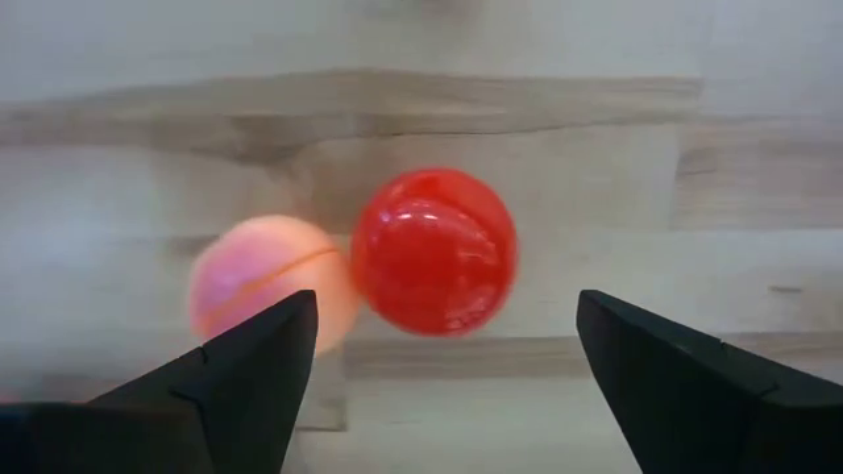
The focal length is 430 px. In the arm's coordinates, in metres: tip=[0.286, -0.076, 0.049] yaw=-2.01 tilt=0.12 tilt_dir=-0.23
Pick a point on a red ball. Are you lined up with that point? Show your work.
Red ball: pixel (432, 250)
Where the gripper would land: (456, 285)
Gap right in the image ≈ -0.007 m
Gap up in the image ≈ 0.011 m
Image right, in the arm's axes = (cos(yaw), sin(yaw)) = (cos(-2.01), sin(-2.01)) = (-0.425, -0.905)
Image up, in the arm's axes = (-sin(yaw), cos(yaw)) = (0.905, -0.425)
Move = gap right · image right + gap up · image up = -0.007 · (-0.425, -0.905) + 0.011 · (0.905, -0.425) = (0.013, 0.002) m
New position = tip + move = (0.286, -0.076) + (0.013, 0.002) = (0.299, -0.074) m
Length of the move = √(0.013² + 0.002²) = 0.013 m
Lined up (within 0.02 m)? 0.013 < 0.02, so yes
